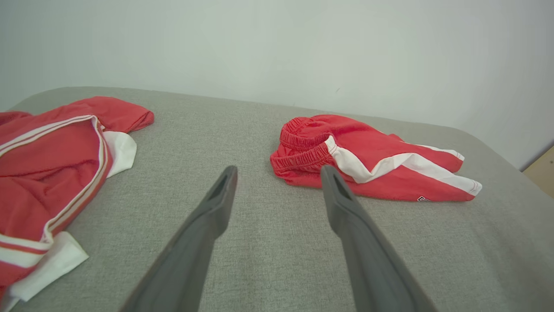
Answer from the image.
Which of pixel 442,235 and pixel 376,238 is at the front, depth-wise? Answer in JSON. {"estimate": "pixel 376,238"}
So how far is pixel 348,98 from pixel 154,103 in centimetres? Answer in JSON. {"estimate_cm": 51.6}
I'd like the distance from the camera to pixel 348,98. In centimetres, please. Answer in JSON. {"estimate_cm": 63.4}
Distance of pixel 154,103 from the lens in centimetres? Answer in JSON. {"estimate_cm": 34.6}
